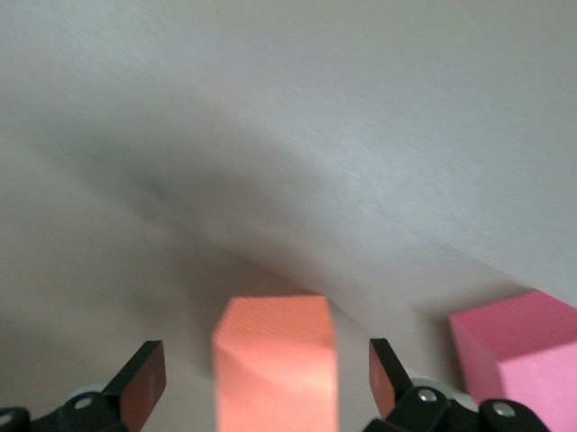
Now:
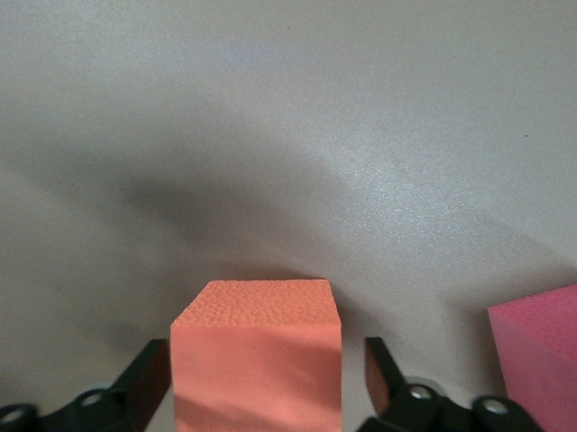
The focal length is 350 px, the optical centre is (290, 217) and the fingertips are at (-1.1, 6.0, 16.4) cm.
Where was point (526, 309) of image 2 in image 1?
[479, 317]
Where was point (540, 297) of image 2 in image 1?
[489, 307]
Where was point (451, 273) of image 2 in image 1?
[419, 287]
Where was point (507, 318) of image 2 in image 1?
[464, 324]
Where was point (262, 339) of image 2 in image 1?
[280, 351]
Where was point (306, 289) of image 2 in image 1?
[309, 305]
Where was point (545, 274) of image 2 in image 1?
[493, 289]
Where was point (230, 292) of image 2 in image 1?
[251, 309]
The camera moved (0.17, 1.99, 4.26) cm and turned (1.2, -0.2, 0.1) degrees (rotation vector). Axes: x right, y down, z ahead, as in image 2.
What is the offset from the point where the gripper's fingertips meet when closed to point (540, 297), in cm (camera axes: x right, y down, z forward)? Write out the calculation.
Match in image 1: (489, 307)
Lens distortion: small
With the camera's turn undone = (489, 307) rotated by (-1.2, 0.2, -0.1) degrees = (492, 315)
Shift in x = 492 - 540 = -48 px
Pixels from centre = 492 - 290 = 202 px
Depth = (focal length × move right - pixels from centre × move ahead) / shift = (350 × 0.17 - 202 × 4.26) / (-48) = (59.5 - 860.52) / (-48) = -801.02 / (-48) = 16.7 cm
Right of the camera ≈ 12.1 cm
Down from the camera ≈ 3.9 cm
From the fingertips = (right, down, depth) - fingertips = (12.1, 3.9, 16.7) - (-1.1, 6.0, 16.4) = (13.2, -2.1, 0.3) cm
If I closed now, would that point be between the fingertips? no
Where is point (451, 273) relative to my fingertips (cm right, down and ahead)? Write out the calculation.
Match in image 1: (419, 287)
Lens distortion: small
With the camera's turn undone = (419, 287) rotated by (-1.2, 0.2, -0.1) degrees = (421, 295)
Shift in x = 421 - 451 = -30 px
Pixels from centre = 421 - 290 = 131 px
Depth = (focal length × move right - pixels from centre × move ahead) / shift = (350 × 0.17 - 131 × 4.26) / (-30) = (59.5 - 558.06) / (-30) = -498.56 / (-30) = 16.6 cm
Right of the camera = (x - centre x) × depth / focal length = (451 - 290) × 16.6 / 350 = 7.6 cm
Down from the camera = (y - centre y) × depth / focal length = (273 - 217) × 16.6 / 350 = 2.7 cm
From the fingertips = (right, down, depth) - fingertips = (7.6, 2.7, 16.6) - (-1.1, 6.0, 16.4) = (8.7, -3.3, 0.2) cm
If I closed now, would that point be between the fingertips? no
